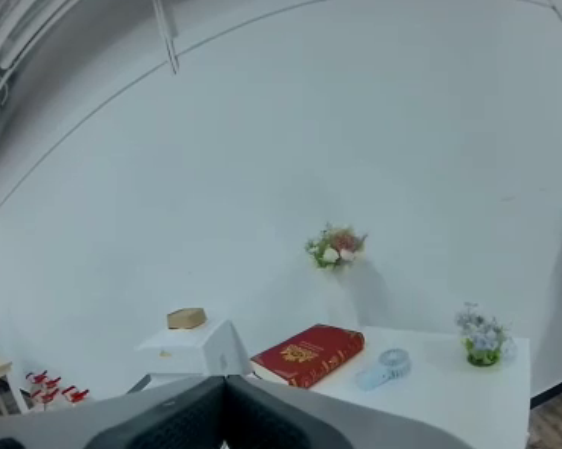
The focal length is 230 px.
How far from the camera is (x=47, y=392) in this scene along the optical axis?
30.38 inches

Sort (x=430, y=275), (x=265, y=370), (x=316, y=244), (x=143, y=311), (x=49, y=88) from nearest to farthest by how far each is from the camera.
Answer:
(x=265, y=370)
(x=316, y=244)
(x=430, y=275)
(x=143, y=311)
(x=49, y=88)

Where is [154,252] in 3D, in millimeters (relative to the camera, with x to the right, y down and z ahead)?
(-611, 125, 994)

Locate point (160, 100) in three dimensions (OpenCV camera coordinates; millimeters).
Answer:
(-590, -673, 1042)

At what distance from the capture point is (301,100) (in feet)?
3.13

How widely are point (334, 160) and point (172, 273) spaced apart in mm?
868

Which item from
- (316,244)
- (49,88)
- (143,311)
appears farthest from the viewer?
(49,88)

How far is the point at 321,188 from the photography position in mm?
923

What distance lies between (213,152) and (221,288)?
0.61 meters

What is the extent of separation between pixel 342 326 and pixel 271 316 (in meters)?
0.33

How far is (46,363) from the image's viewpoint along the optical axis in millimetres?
1102

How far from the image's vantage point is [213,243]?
0.96 meters

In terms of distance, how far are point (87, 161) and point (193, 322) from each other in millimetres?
1199

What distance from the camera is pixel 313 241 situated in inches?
28.93

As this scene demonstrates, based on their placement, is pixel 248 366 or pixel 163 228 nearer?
pixel 248 366

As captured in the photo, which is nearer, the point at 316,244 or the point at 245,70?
the point at 316,244

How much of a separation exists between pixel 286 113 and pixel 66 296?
174.9cm

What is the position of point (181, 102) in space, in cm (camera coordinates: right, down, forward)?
(-46.0, -62.5, 102.4)

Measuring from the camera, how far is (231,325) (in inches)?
36.37

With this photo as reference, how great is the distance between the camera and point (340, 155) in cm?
92.2

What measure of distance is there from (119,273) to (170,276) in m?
0.35

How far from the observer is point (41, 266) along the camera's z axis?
3.699ft

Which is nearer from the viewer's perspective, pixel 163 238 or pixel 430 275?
pixel 430 275
